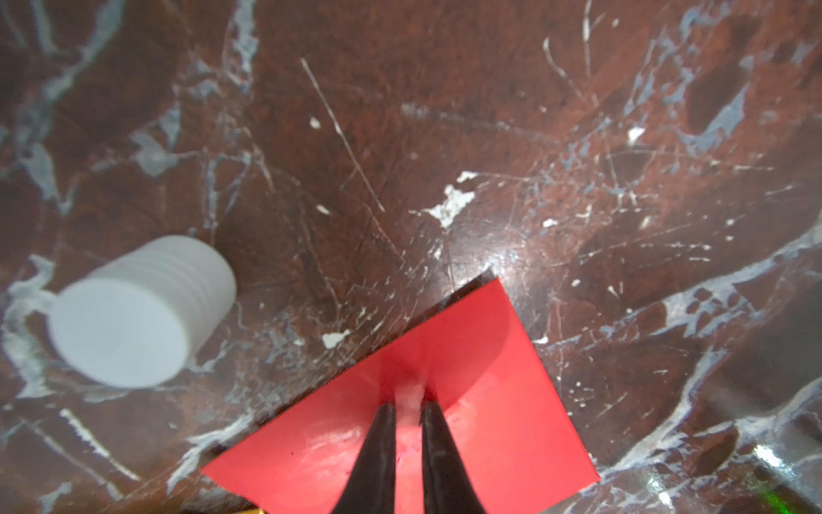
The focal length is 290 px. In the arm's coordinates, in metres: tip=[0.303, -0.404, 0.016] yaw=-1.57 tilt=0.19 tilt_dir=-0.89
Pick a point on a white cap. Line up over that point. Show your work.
White cap: at (132, 320)
Going straight down, the gripper lands at: (409, 415)
Error right in the image ≈ -0.054 m
Error up in the image ≈ 0.052 m
Image right, in the arm's axes = (cos(yaw), sin(yaw)) = (cos(-1.57), sin(-1.57)) = (0.001, -1.000)
Image up, in the arm's axes = (-sin(yaw), cos(yaw)) = (1.000, 0.001)
Move = error right · image right + error up · image up = -0.054 · (0.001, -1.000) + 0.052 · (1.000, 0.001) = (0.052, 0.054) m
New position = tip + move = (0.303, -0.404) + (0.052, 0.054) = (0.355, -0.350) m
Length of the move = √(0.052² + 0.054²) = 0.075 m
Lined up before the move (within 0.02 m)? 0.075 ≥ 0.02, so no
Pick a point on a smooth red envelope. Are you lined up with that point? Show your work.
Smooth red envelope: at (469, 357)
Going straight down, the gripper lands at: (409, 415)
Error right in the image ≈ 0.020 m
Error up in the image ≈ 0.020 m
Image right, in the arm's axes = (cos(yaw), sin(yaw)) = (cos(-1.57), sin(-1.57)) = (0.001, -1.000)
Image up, in the arm's axes = (-sin(yaw), cos(yaw)) = (1.000, 0.001)
Move = error right · image right + error up · image up = 0.020 · (0.001, -1.000) + 0.020 · (1.000, 0.001) = (0.020, -0.020) m
New position = tip + move = (0.303, -0.404) + (0.020, -0.020) = (0.323, -0.424) m
Length of the move = √(0.020² + (-0.020)²) = 0.028 m
Lined up (within 0.02 m)? 0.028 ≥ 0.02, so no
